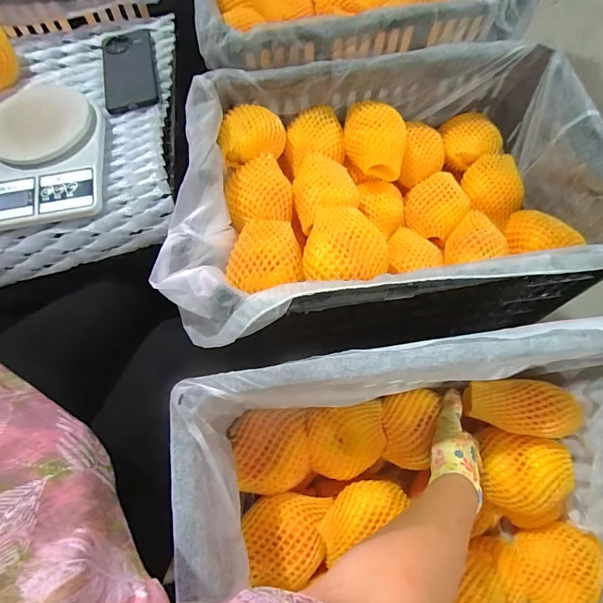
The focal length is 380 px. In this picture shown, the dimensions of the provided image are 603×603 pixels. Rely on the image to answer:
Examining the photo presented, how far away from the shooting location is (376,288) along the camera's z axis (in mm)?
379

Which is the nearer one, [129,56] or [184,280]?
[184,280]

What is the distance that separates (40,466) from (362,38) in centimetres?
64.2

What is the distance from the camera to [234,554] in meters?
0.35

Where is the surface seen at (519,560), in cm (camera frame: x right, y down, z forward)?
(27.2, 32.3, 47.0)

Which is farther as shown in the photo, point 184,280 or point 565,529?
point 565,529

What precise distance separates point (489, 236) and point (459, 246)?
0.133 ft

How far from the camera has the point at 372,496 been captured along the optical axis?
0.44 metres

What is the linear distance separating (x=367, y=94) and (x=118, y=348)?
1.644 ft

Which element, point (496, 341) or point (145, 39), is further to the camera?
point (145, 39)

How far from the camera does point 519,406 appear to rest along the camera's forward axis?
447 millimetres

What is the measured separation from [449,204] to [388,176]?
0.09 m

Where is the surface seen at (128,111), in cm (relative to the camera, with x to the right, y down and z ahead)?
(-24.7, -27.1, 54.1)

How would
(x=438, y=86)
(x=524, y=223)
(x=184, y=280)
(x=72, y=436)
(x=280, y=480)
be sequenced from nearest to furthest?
(x=72, y=436)
(x=184, y=280)
(x=280, y=480)
(x=524, y=223)
(x=438, y=86)

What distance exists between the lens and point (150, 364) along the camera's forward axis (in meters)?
0.45

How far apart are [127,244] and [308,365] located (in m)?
0.29

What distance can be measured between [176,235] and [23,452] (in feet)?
0.81

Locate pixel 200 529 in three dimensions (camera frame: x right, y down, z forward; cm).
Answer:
(-8.3, 18.8, 31.0)

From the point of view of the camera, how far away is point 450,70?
529 millimetres

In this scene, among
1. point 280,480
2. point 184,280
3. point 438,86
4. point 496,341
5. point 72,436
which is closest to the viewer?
point 72,436

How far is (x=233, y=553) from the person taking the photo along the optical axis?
34.6 cm

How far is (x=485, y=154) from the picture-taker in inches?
21.97

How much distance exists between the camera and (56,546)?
19.8 centimetres
